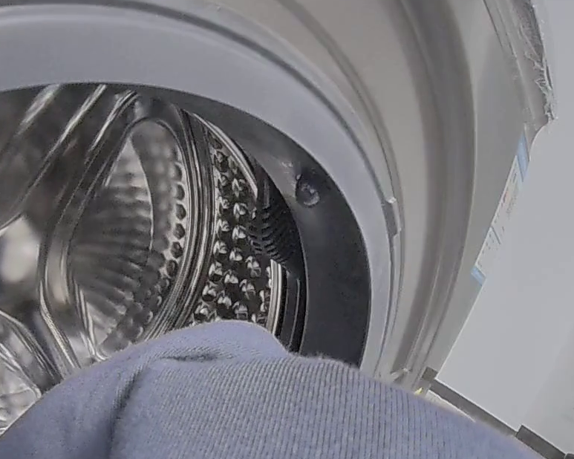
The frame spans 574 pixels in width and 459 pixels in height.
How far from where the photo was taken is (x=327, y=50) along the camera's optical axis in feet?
0.41

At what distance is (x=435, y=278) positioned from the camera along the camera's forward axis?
9.67 inches

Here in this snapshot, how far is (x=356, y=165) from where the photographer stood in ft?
0.46

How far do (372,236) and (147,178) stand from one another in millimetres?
334

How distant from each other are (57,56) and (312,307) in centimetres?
18.4

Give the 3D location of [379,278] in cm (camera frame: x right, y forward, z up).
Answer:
(4.3, 18.2, -2.1)

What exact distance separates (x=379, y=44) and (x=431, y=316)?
0.18m

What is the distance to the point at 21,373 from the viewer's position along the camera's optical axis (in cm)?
32.7

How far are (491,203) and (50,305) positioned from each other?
1.306ft

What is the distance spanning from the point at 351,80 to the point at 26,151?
29.1 cm

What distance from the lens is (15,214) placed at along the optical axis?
0.953 feet

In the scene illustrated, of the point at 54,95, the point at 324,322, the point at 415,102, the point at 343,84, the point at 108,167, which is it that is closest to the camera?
the point at 343,84

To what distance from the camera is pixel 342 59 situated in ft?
0.43

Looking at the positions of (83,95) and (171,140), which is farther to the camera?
(171,140)

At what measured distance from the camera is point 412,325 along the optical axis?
25.0 cm

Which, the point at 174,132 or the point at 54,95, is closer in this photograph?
the point at 54,95

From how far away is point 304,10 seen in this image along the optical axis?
4.50 inches

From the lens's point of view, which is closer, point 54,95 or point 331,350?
point 331,350

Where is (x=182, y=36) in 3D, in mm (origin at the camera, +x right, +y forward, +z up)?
(-20, 80, 43)

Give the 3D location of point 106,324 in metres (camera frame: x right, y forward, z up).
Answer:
(-0.209, 0.409, -0.109)

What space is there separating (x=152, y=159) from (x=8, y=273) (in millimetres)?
205

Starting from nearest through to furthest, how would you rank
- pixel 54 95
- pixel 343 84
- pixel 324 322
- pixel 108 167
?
pixel 343 84
pixel 324 322
pixel 54 95
pixel 108 167

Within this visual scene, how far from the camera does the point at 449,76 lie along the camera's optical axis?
17.8 cm
